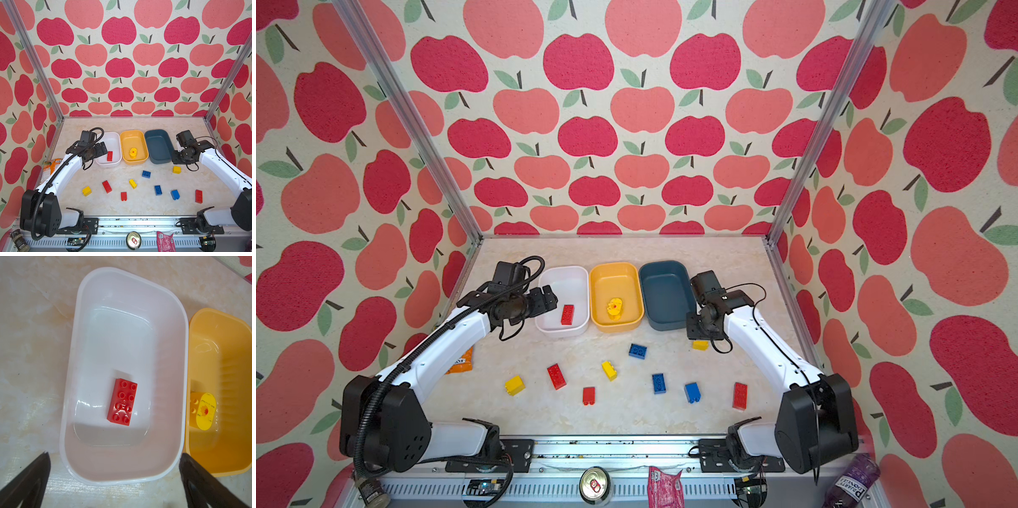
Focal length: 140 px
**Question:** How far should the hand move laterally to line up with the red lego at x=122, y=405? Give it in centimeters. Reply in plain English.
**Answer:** 1.4 cm to the right to line up with the red lego at x=122, y=405.

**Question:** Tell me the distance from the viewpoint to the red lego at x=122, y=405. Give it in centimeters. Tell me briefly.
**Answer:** Around 21.3 cm.

